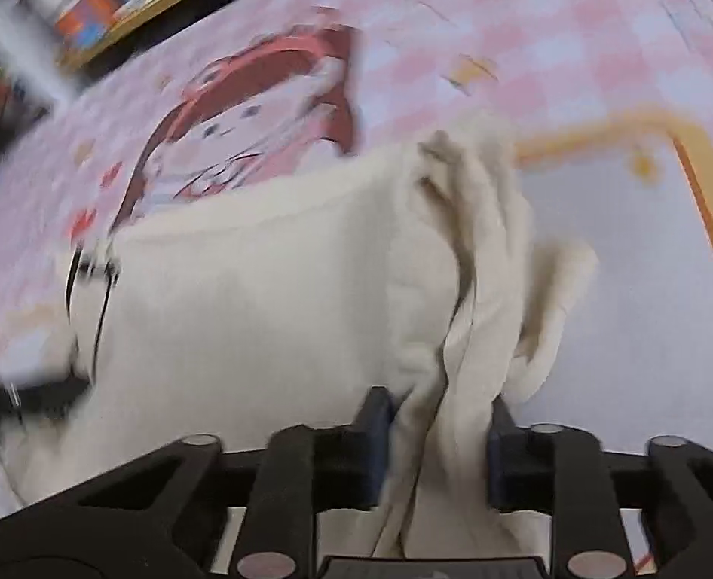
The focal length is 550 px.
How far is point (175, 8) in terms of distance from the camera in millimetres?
553

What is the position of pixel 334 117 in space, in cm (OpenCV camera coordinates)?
(-1.4, -9.5, 30.3)

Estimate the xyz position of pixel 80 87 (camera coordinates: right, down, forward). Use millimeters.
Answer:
(-372, -258, 646)

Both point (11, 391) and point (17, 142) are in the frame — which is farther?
point (17, 142)

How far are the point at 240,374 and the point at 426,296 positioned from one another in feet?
0.253

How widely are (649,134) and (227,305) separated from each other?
0.175 m

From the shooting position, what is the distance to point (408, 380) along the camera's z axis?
142mm

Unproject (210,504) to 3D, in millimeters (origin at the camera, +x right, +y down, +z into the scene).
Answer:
(-23, 33, 80)

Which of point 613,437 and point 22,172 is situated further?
point 22,172

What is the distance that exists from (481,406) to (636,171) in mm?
123

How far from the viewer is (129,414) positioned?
0.691 feet

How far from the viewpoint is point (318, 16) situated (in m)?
0.387

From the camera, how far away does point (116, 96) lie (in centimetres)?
53.2

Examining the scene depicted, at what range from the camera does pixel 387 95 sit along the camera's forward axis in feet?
0.947

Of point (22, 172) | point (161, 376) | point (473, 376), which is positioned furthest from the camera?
point (22, 172)

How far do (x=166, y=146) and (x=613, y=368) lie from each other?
0.348 m

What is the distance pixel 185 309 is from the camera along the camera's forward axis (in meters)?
0.213

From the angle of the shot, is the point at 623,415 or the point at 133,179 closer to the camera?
the point at 623,415

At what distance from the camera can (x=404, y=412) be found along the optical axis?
13.7 centimetres

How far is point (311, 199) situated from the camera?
20.1 cm

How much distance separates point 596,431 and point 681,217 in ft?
0.269

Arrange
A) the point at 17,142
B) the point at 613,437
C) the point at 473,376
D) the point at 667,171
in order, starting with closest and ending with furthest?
the point at 473,376 < the point at 613,437 < the point at 667,171 < the point at 17,142

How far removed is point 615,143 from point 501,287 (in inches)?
4.16
